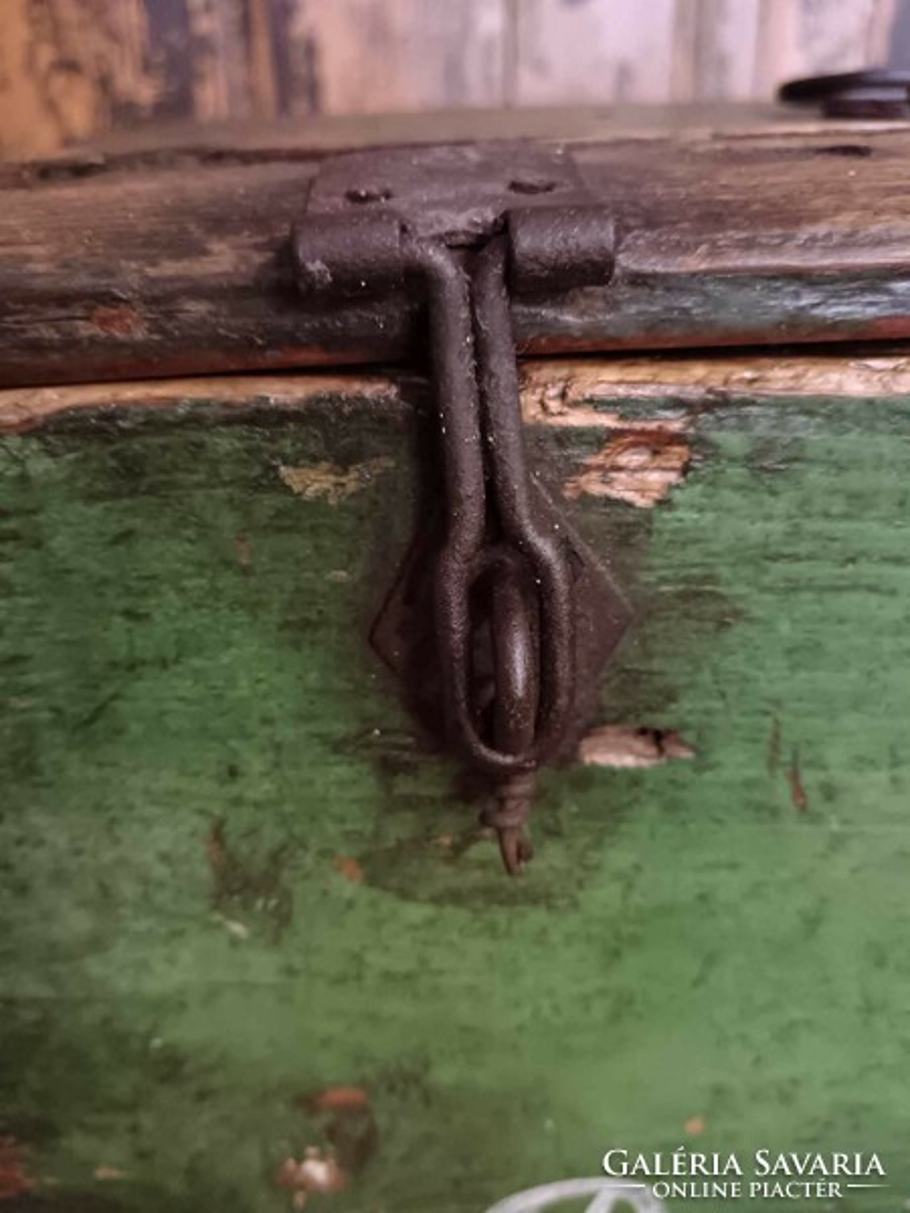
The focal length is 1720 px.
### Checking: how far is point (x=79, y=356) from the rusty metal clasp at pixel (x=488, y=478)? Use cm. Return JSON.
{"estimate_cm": 7.3}

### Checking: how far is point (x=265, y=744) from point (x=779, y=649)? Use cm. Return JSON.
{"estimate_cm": 9.7}

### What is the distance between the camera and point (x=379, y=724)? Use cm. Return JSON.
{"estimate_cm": 32.2}

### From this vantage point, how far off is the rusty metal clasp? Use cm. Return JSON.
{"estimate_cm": 29.1}

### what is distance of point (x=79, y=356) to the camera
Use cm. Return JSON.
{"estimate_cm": 29.6}

